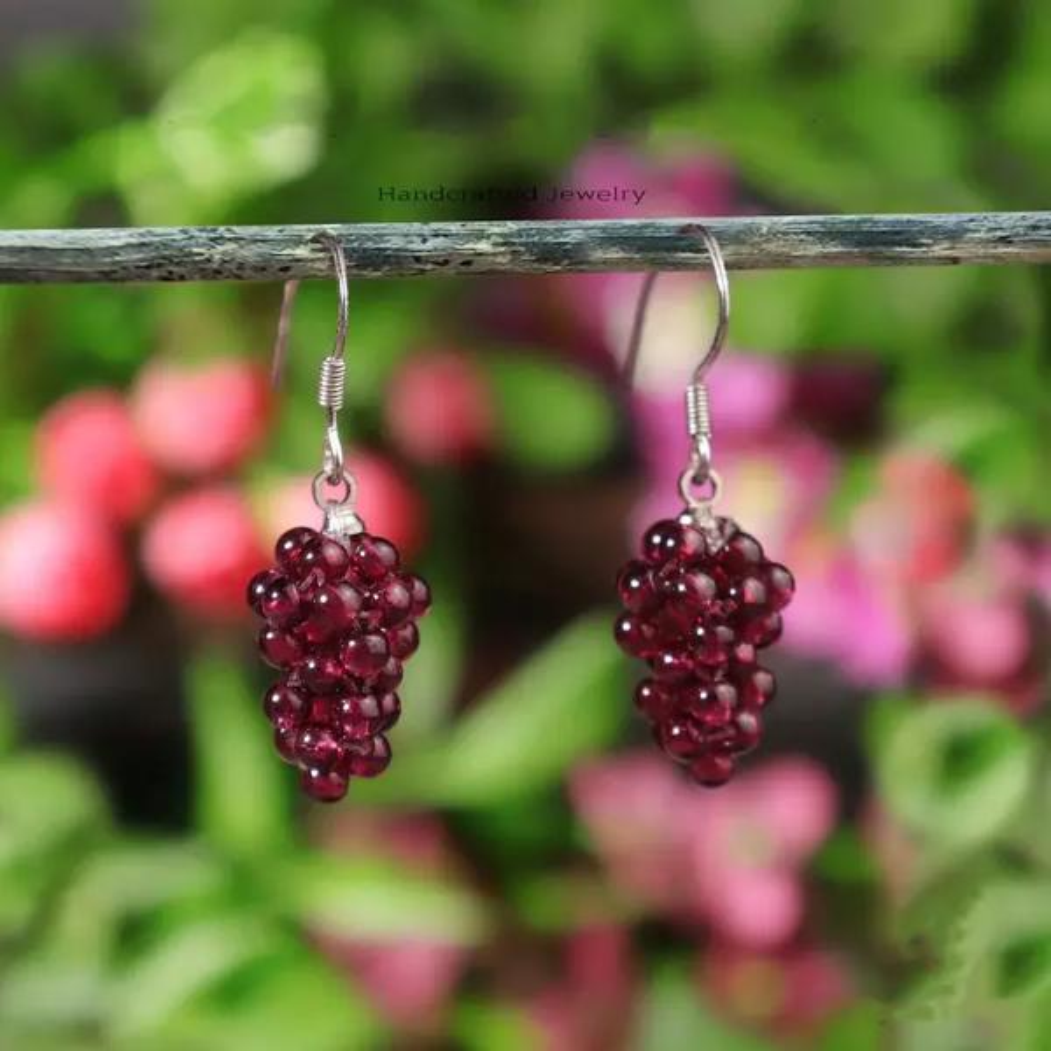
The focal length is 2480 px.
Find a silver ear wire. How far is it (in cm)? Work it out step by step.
Pixel: (326, 395)
Opposite edges: (312, 237), (337, 531)
Size in the image = √((337 − 312)² + (531 − 237)²) = 295 px
Physical size ≈ 2.1 cm
Distance from the camera = focal length × physical size / size in the image = 2480 × 2.1 / 295 = 17.7 cm
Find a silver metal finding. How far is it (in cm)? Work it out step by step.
Pixel: (698, 377)
Opposite edges: (691, 223), (698, 514)
Size in the image = √((698 − 691)² + (514 − 223)²) = 291 px
Physical size ≈ 2.1 cm
Distance from the camera = focal length × physical size / size in the image = 2480 × 2.1 / 291 = 17.9 cm
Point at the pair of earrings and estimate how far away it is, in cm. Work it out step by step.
Pixel: (380, 603)
Opposite edges: (260, 613), (790, 592)
Size in the image = √((790 − 260)² + (613 − 592)²) = 530 px
Physical size ≈ 3.7 cm
Distance from the camera = focal length × physical size / size in the image = 2480 × 3.7 / 530 = 17.3 cm
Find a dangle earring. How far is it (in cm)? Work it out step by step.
Pixel: (337, 606)
Opposite edges: (326, 233), (337, 796)
Size in the image = √((337 − 326)² + (796 − 233)²) = 563 px
Physical size ≈ 3.9 cm
Distance from the camera = focal length × physical size / size in the image = 2480 × 3.9 / 563 = 17.2 cm
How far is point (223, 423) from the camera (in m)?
0.262
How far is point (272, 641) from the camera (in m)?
0.172
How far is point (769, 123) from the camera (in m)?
0.264
